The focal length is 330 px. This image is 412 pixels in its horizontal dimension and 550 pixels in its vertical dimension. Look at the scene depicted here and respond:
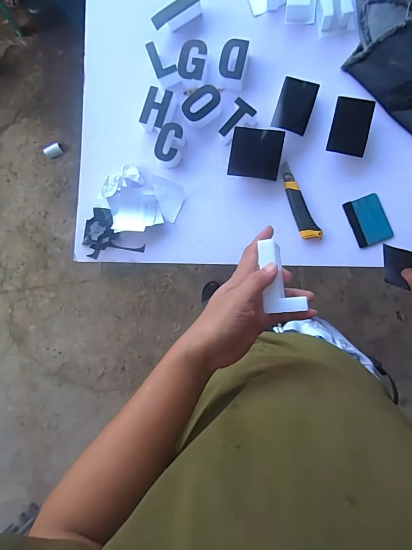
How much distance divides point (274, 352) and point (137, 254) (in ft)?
1.245

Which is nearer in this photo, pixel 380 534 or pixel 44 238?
pixel 380 534

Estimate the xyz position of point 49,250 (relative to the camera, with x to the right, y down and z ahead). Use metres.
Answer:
(-0.741, -0.116, 1.569)

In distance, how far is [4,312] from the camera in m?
1.582

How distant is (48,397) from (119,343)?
0.439 metres

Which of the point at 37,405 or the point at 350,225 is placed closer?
the point at 350,225

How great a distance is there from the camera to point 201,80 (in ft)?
2.386

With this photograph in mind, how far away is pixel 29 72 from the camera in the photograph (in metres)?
1.626

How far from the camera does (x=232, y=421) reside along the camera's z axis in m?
0.327

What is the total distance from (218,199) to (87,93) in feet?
1.309

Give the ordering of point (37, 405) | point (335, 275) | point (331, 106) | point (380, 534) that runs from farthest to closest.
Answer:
point (37, 405) > point (335, 275) > point (331, 106) > point (380, 534)

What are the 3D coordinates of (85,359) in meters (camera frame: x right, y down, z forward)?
(-0.548, 0.384, 1.515)

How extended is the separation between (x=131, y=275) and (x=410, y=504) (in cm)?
133.7

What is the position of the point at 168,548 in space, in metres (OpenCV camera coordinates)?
(-0.024, 0.173, 0.212)

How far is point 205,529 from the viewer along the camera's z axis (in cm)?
21.7

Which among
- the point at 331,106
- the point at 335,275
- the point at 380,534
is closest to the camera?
the point at 380,534

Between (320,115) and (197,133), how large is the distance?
0.257 metres

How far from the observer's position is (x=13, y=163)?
1.628 metres

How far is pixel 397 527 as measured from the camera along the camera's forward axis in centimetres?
22.3

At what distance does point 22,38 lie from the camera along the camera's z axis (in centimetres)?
167.3

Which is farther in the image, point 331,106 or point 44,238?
point 44,238

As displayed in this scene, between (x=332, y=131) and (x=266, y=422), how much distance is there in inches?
22.99

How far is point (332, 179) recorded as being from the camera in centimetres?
67.4
